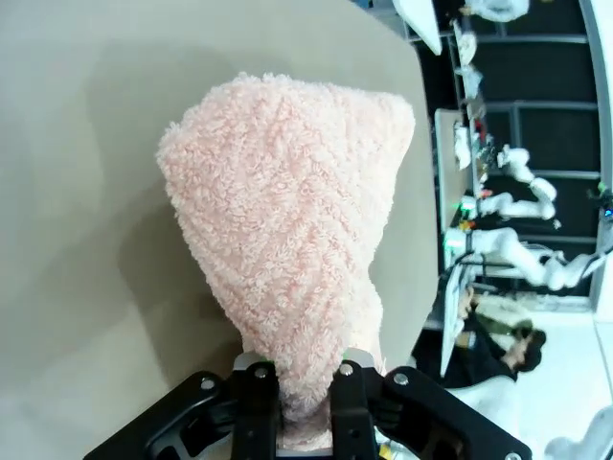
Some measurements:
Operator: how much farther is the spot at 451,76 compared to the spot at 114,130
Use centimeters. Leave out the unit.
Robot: 336.8
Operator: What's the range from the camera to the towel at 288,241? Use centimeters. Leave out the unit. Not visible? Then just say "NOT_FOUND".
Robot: 9.9
